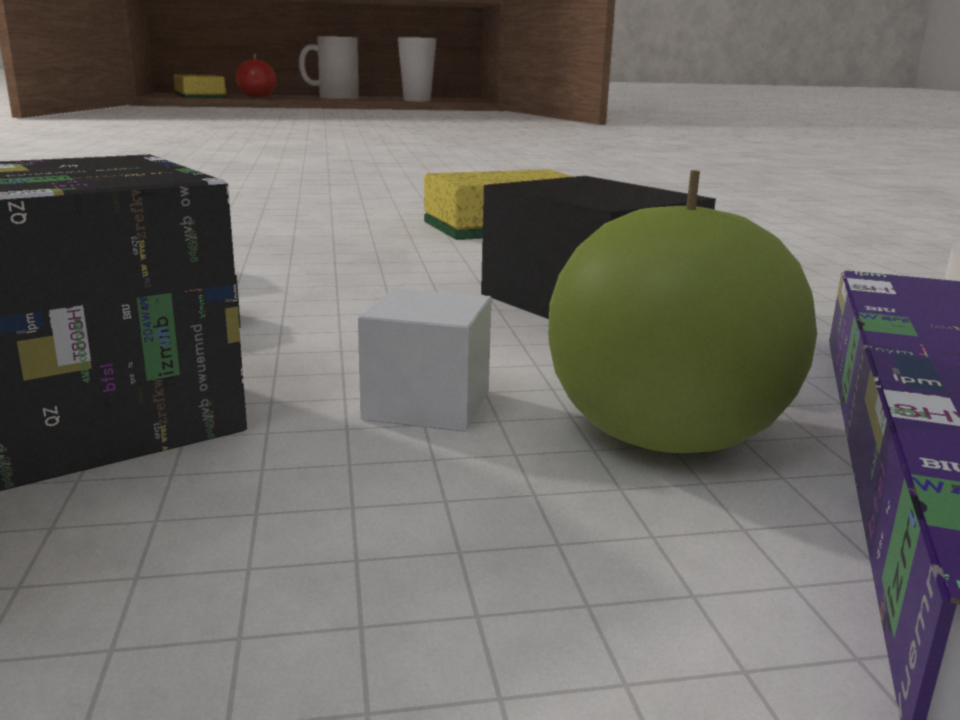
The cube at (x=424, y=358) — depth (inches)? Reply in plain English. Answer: I'd estimate 9.5 inches.
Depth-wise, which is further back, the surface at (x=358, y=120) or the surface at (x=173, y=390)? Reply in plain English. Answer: The surface at (x=358, y=120).
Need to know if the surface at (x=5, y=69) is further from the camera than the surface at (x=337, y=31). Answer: no
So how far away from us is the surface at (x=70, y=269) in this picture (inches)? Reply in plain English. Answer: 8.0 inches or so.
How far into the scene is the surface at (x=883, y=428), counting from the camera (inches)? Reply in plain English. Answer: Depth: 7.6 inches.
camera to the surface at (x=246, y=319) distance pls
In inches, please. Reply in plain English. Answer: Close to 13.5 inches.
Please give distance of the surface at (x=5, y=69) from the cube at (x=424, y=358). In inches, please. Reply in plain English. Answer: 46.4 inches or so.
